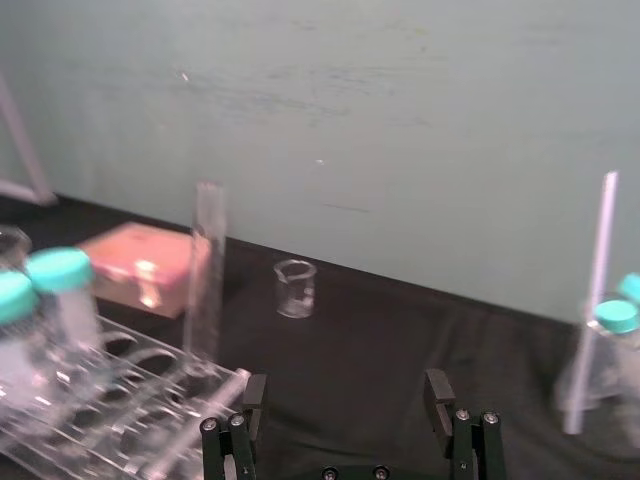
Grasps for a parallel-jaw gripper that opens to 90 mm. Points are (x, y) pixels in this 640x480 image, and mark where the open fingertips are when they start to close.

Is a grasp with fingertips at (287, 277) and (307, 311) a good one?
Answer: Yes

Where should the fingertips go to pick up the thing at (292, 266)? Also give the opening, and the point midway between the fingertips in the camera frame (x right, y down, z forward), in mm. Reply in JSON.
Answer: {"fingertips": [[266, 293], [324, 293]], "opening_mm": 61, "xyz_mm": [-30, 50, 421]}

